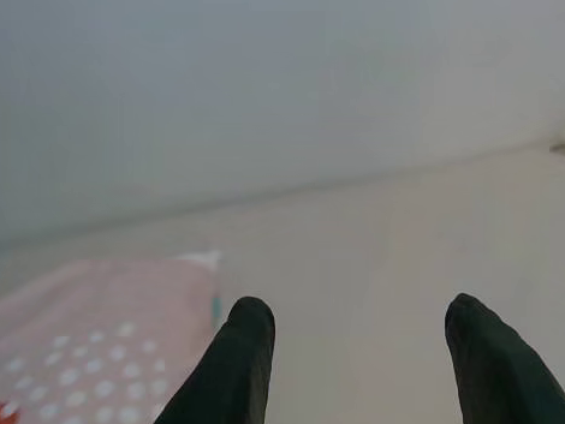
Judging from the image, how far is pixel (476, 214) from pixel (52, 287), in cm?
62.8 cm
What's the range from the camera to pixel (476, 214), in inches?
31.3 in
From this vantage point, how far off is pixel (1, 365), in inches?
16.2 in
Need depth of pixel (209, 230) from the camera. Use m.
0.815 m
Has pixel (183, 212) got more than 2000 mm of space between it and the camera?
no
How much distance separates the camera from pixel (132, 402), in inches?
15.3 in
